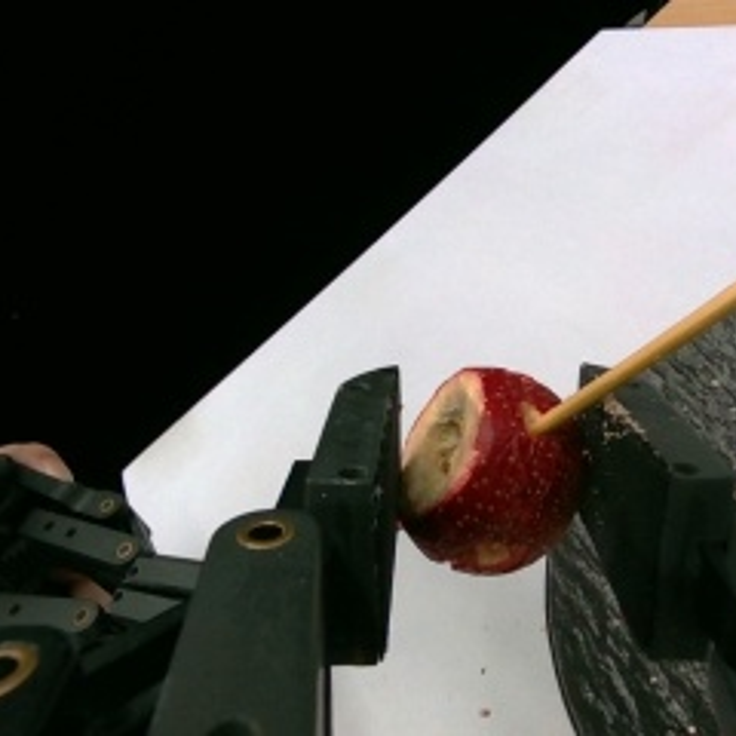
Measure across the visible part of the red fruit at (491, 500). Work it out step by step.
True span ~ 2.8 cm
Endpoints: (487, 573), (499, 368)
Span in pixels = sqrt((499 - 487)**2 + (573 - 368)**2) = 205 px
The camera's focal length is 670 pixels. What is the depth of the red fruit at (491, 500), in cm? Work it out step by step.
Depth = focal length * true span / span in pixels = 670 * 2.8 / 205 = 9.2 cm
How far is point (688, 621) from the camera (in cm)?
7.4
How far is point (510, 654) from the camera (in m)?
0.239
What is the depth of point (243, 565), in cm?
6.1
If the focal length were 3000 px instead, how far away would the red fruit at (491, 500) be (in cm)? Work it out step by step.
Depth = focal length * true span / span in pixels = 3000 * 2.8 / 205 = 41.0 cm
